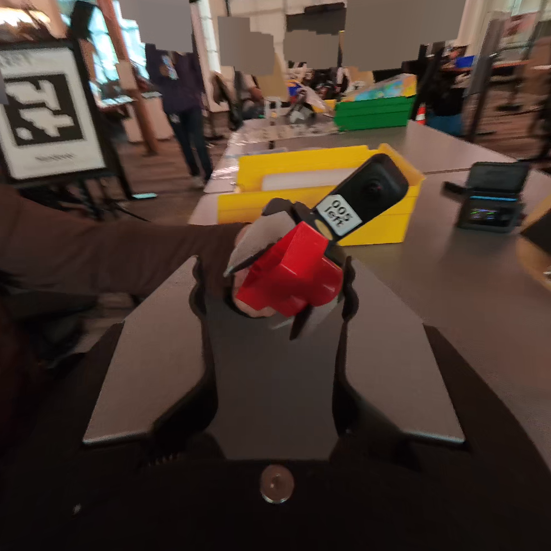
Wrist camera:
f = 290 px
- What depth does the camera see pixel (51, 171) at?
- Close to 699 mm.
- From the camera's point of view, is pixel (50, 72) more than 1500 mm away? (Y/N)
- N
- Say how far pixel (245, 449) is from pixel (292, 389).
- ~64 mm
